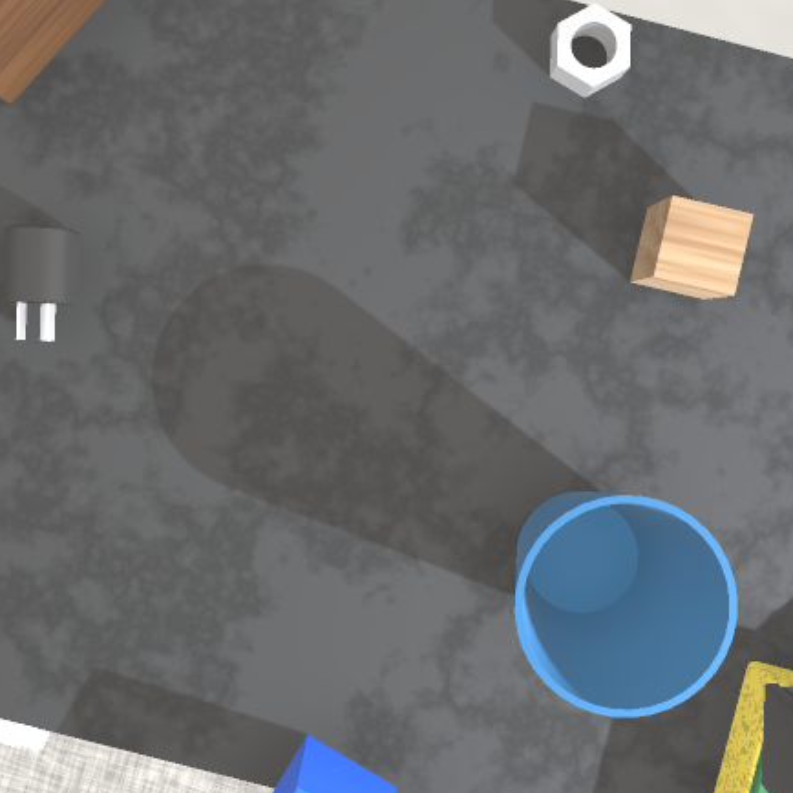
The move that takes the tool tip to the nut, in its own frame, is 108 millimetres to the right, 164 millimetres up and 300 millimetres forward.
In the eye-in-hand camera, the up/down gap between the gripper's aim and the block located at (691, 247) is 66 millimetres up.
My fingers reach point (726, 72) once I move 169 millimetres to the right, 148 millimetres up and 309 millimetres forward.
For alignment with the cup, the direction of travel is right.
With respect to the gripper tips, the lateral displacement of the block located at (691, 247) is 140 millimetres to the right.
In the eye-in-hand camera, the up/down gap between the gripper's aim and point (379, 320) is 34 millimetres up.
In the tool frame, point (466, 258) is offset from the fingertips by 49 millimetres to the right, 63 millimetres up and 305 millimetres forward.
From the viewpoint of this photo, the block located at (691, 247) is 360 millimetres away.
